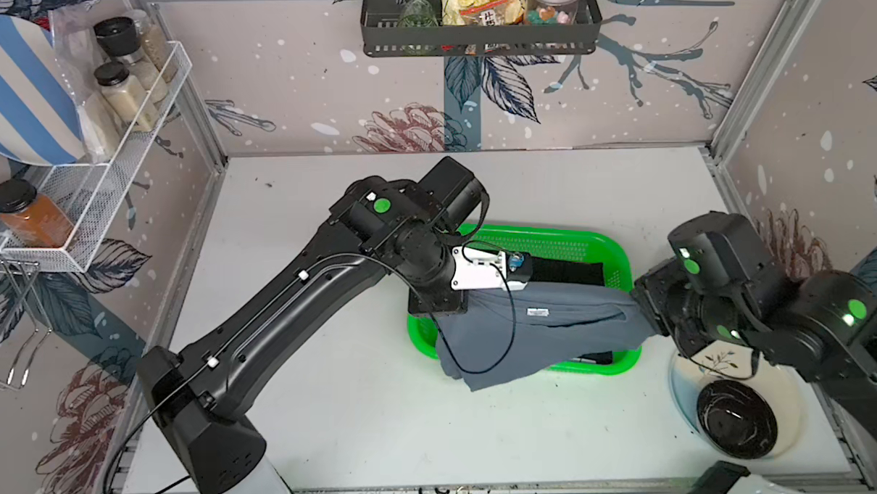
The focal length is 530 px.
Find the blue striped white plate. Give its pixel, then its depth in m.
(6, 82), 0.679 m
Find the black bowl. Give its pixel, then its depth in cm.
(734, 416), 82.8 cm
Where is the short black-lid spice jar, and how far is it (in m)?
(122, 89), 0.767 m
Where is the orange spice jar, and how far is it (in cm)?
(28, 216), 61.8 cm
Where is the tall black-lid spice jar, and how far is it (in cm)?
(119, 35), 79.3 cm
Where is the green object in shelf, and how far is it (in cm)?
(416, 16), 95.5 cm
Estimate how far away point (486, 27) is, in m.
0.85
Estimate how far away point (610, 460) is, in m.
0.82
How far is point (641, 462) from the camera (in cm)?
81.6
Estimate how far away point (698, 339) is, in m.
0.58
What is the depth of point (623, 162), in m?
1.23
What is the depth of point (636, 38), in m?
1.09
